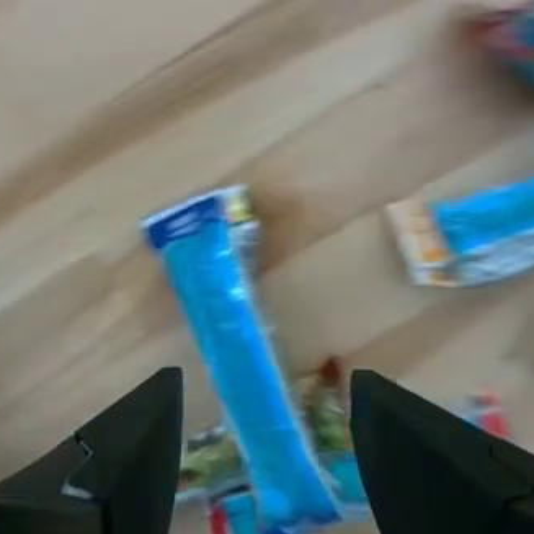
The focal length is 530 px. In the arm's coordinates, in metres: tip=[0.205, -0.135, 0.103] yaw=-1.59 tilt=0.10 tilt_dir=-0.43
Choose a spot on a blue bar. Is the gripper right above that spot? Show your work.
Blue bar: at (239, 376)
Where the gripper would land: (238, 292)
Error right in the picture: about 0.000 m
Error up in the picture: about -0.029 m
Picture right, in the arm's axes = (cos(yaw), sin(yaw)) = (cos(-1.59), sin(-1.59)) = (-0.019, -1.000)
Picture up, in the arm's axes = (-sin(yaw), cos(yaw)) = (1.000, -0.019)
Move = error right * picture right + error up * picture up = 0.000 * (-0.019, -1.000) + (-0.029) * (1.000, -0.019) = (-0.029, 0.001) m
Goal = tip + move = (0.205, -0.135) + (-0.029, 0.001) = (0.176, -0.134) m
Distance to move = sqrt((-0.029)^2 + 0.001^2) = 0.029 m
Lined up (within 0.02 m)? 0.029 >= 0.02, so no
